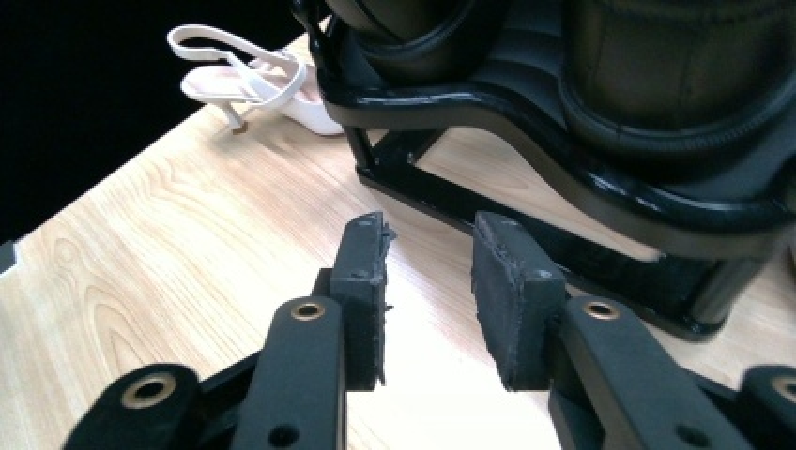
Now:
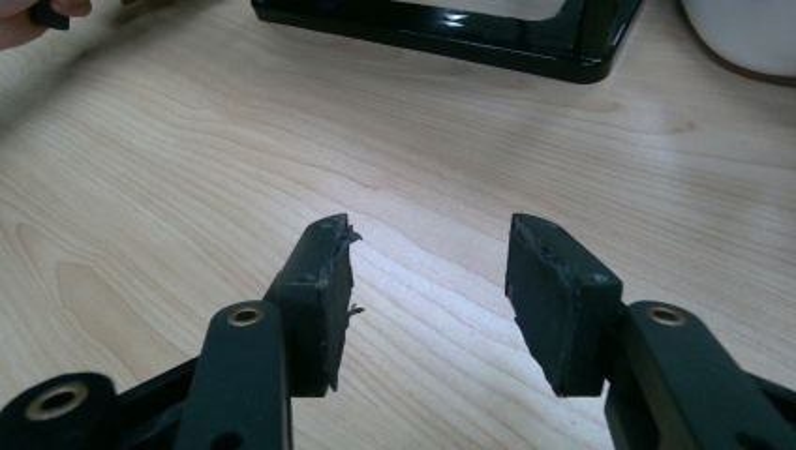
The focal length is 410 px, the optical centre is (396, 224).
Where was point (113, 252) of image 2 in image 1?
hidden
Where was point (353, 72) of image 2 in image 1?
[451, 269]
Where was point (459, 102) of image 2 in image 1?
hidden
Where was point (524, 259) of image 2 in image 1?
on the gripper
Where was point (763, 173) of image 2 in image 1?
out of view
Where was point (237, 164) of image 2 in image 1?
hidden
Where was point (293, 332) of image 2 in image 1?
on the gripper
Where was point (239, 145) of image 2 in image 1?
hidden
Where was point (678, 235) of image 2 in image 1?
out of view
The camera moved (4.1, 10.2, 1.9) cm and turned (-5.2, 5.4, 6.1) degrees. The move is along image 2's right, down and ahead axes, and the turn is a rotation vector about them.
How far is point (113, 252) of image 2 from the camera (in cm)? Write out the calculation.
In image 1: hidden, so can't triangulate
Depth by eye: about 23.3 cm
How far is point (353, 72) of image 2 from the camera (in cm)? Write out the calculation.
In image 1: (451, 269)
Lens distortion: small
With the camera's turn undone = (451, 269) rotated by (5.2, -5.4, -6.1) degrees = (414, 227)
Parallax in y = 227 - 72 = 155 px
Pixels from centre = 227 - 224 = 3 px
Depth = (focal length * move down - pixels from centre * move ahead) / parallax = (410 * 10.2 - 3 * 1.9) / 155 = (4182 - 5.7) / 155 = 4176.3 / 155 = 26.9 cm
